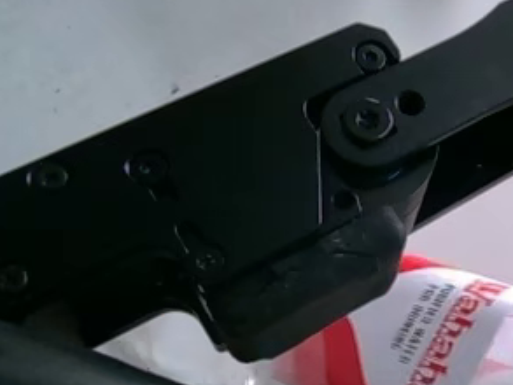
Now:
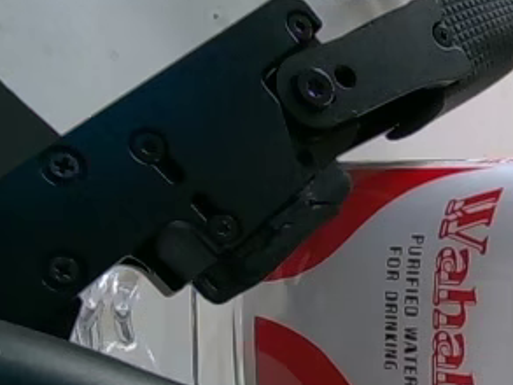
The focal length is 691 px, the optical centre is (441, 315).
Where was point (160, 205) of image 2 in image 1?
on the gripper
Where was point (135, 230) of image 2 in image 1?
on the gripper
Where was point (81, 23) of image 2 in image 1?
out of view
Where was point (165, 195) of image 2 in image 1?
on the gripper
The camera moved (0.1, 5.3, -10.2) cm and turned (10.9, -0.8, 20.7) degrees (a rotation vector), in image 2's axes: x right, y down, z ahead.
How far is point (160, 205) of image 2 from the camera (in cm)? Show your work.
Same point in image 1: it moves with the camera, so can't triangulate
Estimated depth ≈ 7.6 cm
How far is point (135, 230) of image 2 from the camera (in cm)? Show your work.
Same point in image 1: it moves with the camera, so can't triangulate
Estimated depth ≈ 7.4 cm
